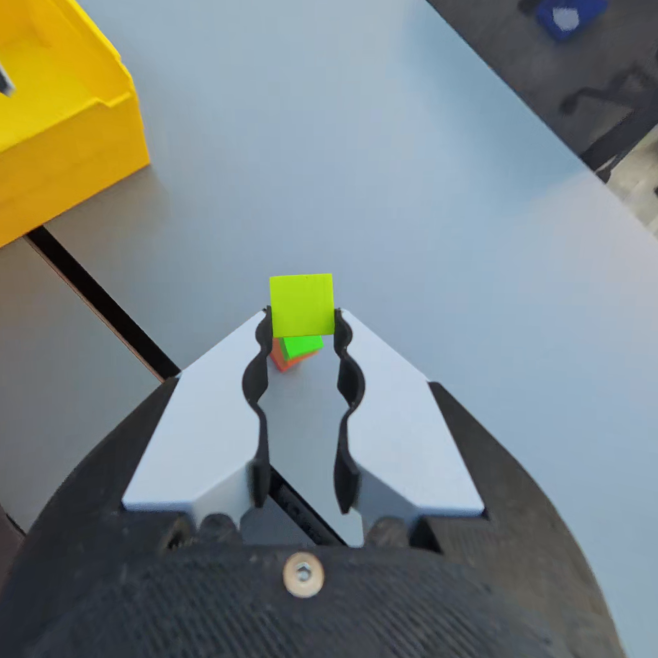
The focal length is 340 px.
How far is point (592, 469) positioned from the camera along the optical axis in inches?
15.78

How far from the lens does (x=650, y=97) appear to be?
0.487 metres

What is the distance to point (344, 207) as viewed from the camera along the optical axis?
39.9cm

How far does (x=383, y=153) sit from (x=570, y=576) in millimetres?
453

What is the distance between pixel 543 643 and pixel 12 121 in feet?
1.670

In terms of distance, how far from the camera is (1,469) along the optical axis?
0.855 ft

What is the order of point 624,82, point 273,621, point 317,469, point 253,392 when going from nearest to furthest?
point 273,621
point 253,392
point 317,469
point 624,82

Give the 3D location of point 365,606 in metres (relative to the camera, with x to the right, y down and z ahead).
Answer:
(0.005, 0.038, 0.046)

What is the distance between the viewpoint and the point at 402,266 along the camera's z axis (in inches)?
15.75

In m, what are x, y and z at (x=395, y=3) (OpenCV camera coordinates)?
(0.088, -0.445, 0.488)

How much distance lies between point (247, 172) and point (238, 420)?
365 millimetres

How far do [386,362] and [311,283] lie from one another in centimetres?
5.3

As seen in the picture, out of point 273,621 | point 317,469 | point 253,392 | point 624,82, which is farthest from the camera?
point 624,82

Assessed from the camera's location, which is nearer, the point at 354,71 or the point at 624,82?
the point at 354,71

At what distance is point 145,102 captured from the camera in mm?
366

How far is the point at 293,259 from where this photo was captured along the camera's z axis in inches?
14.53

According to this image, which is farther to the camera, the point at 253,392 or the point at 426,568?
the point at 253,392

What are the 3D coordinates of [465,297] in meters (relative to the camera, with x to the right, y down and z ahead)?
(0.158, -0.036, 0.411)

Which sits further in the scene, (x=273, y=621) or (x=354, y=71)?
(x=354, y=71)

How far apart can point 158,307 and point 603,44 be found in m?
0.665

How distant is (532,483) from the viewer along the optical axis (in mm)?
69

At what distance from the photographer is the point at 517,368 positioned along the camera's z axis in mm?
406

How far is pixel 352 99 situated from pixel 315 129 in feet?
0.227
